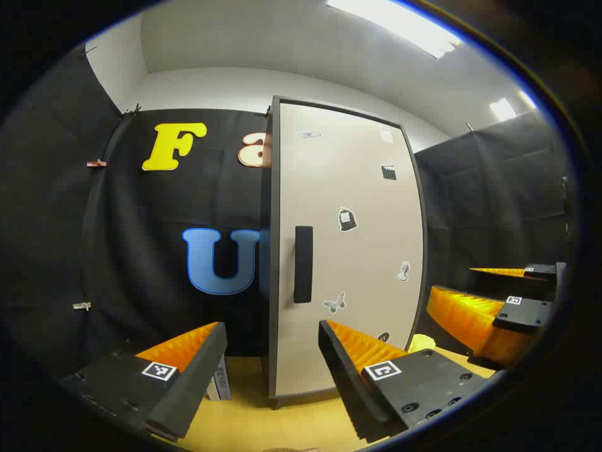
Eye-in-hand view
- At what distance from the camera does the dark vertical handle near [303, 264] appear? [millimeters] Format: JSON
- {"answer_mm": 323}
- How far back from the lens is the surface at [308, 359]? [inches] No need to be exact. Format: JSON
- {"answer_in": 13}
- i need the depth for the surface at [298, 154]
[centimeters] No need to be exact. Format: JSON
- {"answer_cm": 39}
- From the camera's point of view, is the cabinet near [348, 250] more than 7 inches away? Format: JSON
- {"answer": true}
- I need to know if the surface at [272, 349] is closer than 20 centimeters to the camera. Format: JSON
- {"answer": false}
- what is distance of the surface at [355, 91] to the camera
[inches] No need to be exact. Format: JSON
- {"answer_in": 52}
